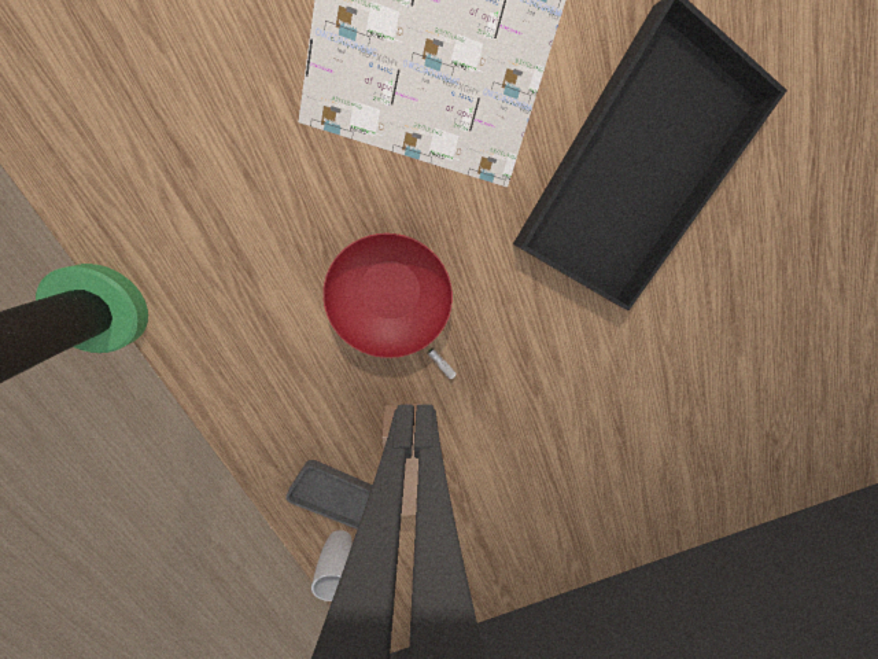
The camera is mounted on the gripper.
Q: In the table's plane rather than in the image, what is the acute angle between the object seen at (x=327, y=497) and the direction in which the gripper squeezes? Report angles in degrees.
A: 34 degrees
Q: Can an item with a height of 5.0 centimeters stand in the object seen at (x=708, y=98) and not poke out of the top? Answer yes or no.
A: no
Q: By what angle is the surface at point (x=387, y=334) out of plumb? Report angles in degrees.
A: 54 degrees
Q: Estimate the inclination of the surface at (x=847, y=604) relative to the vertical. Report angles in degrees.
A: 0 degrees
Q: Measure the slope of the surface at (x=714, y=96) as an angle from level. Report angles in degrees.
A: 0 degrees
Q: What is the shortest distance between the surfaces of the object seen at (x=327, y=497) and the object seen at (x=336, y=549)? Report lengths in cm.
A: 1.9 centimeters
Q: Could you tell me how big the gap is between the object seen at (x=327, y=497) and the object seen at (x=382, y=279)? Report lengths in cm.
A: 18.1 centimeters
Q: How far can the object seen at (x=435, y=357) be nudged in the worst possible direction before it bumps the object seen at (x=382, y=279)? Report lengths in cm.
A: 2.6 centimeters
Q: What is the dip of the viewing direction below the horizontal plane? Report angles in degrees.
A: 69 degrees
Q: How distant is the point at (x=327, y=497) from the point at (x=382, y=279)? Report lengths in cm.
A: 30.5 centimeters
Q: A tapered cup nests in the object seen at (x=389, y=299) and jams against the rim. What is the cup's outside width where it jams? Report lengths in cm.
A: 12.7 centimeters
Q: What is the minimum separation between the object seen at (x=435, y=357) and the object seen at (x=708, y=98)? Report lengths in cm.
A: 14.6 centimeters
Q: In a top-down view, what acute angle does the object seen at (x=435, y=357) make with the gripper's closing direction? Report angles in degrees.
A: 53 degrees
